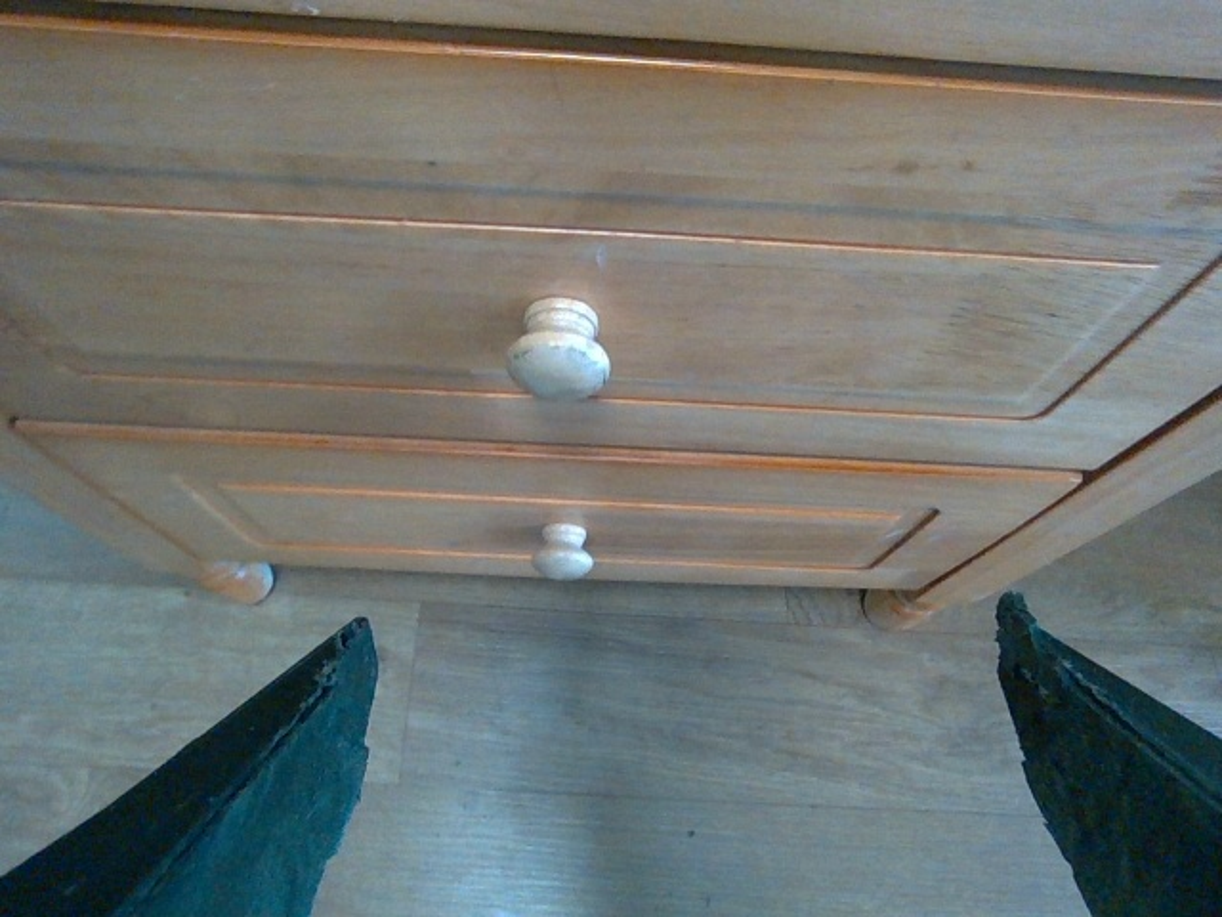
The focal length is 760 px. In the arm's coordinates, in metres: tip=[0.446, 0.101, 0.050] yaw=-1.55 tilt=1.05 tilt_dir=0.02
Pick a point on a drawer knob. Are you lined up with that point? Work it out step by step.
Drawer knob: pixel (558, 362)
Spot straight below the gripper: (613, 841)
Gap right in the image: about -0.020 m
Gap up in the image: about 0.076 m
Image right, in the arm's axes = (cos(yaw), sin(yaw)) = (cos(-1.55), sin(-1.55)) = (0.021, -1.000)
Image up, in the arm's axes = (-sin(yaw), cos(yaw)) = (1.000, 0.021)
Move = gap right * image right + gap up * image up = -0.020 * (0.021, -1.000) + 0.076 * (1.000, 0.021) = (0.076, 0.022) m
New position = tip + move = (0.446, 0.101) + (0.076, 0.022) = (0.522, 0.123) m
Distance to move = sqrt(0.076^2 + 0.022^2) = 0.079 m
Lined up (within 0.02 m)? 0.079 >= 0.02, so no
